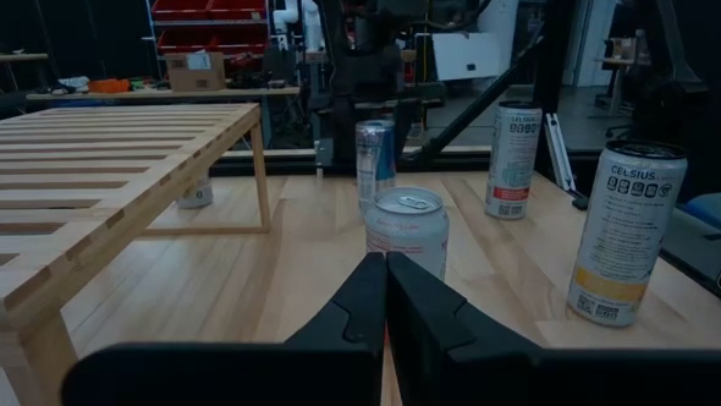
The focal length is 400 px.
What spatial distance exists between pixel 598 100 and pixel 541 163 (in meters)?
5.318

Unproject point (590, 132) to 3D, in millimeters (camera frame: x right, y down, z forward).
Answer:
(2594, -791, 4472)

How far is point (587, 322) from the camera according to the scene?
0.361 meters

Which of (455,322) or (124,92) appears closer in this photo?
(455,322)

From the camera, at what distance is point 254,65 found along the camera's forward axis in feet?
10.469

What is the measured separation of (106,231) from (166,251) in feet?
1.156

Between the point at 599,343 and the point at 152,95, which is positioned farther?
the point at 152,95

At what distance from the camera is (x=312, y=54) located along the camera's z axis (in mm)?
2690

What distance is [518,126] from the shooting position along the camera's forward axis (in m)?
0.509

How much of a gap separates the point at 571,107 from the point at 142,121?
5792 millimetres

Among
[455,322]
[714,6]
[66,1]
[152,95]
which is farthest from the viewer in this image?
[66,1]

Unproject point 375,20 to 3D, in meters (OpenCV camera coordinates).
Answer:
(0.019, -0.227, 0.491)

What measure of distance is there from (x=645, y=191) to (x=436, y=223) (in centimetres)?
16.2

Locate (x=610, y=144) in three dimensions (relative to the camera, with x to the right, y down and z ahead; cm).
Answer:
(20.6, -4.8, 32.6)

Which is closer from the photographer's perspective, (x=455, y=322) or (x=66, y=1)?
(x=455, y=322)

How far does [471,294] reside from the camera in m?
0.402

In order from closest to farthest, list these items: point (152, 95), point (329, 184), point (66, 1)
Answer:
1. point (329, 184)
2. point (152, 95)
3. point (66, 1)

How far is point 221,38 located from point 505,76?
359.9 centimetres

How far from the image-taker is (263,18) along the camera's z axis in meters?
3.627

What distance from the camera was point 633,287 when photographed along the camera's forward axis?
0.334m

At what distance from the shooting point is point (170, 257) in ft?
1.556

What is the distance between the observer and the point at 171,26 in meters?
3.522

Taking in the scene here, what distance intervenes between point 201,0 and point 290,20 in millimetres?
1318
